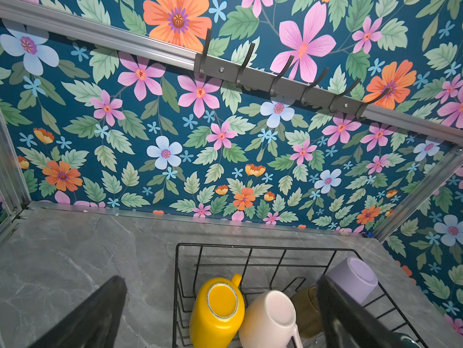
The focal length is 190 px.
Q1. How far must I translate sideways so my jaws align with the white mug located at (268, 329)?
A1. right 0.076 metres

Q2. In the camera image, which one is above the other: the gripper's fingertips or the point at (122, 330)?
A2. the gripper's fingertips

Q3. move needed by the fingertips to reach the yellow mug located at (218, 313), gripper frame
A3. left 0.003 metres, down 0.217 metres and forward 0.114 metres

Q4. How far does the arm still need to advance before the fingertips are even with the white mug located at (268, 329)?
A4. roughly 0.110 metres

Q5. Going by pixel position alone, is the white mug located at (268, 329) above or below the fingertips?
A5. below

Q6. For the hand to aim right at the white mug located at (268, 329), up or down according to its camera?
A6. down

